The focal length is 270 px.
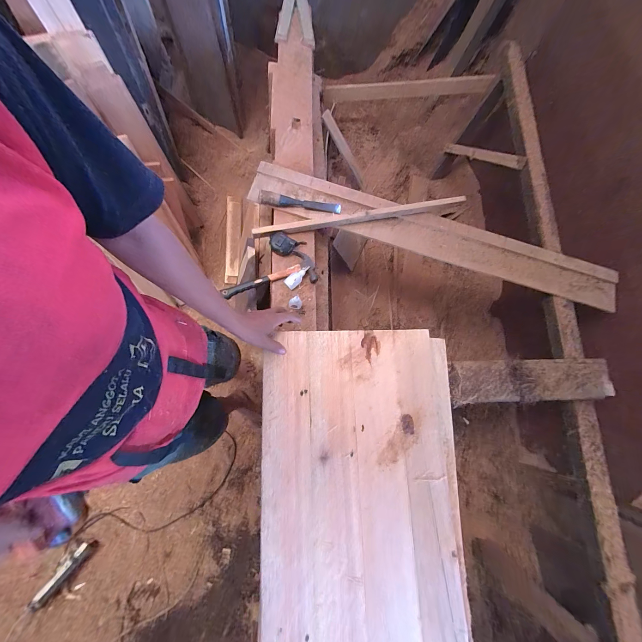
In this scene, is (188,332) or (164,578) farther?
(164,578)

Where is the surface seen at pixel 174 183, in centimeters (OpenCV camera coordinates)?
(-68.4, -64.3, 127.4)

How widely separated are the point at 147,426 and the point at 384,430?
1.495 feet

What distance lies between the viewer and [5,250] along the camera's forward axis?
15.4 cm

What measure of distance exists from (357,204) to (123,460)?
863 millimetres

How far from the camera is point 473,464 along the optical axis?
1.361m

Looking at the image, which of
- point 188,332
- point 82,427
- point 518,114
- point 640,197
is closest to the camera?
point 82,427

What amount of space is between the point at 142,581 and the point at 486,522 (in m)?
1.588

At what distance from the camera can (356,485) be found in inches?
22.81

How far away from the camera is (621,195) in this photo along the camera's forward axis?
3.573 feet

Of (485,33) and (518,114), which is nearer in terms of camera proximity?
(518,114)

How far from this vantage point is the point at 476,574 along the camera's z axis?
1262mm

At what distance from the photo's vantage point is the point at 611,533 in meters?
0.754

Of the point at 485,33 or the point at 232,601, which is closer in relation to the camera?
the point at 232,601

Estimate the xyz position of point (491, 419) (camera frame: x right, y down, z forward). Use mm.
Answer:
(876, 506, 1402)

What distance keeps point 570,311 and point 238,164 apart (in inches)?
69.66

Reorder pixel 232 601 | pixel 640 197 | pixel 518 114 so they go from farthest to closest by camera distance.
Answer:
pixel 518 114
pixel 232 601
pixel 640 197

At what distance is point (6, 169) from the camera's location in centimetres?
15.4

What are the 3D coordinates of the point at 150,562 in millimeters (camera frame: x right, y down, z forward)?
(-775, 1100, 1244)

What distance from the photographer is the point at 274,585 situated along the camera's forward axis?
0.512 meters

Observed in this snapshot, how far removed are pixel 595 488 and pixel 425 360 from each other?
0.685m

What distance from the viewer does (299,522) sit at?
0.549 meters

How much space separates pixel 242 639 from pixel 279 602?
3.565 ft
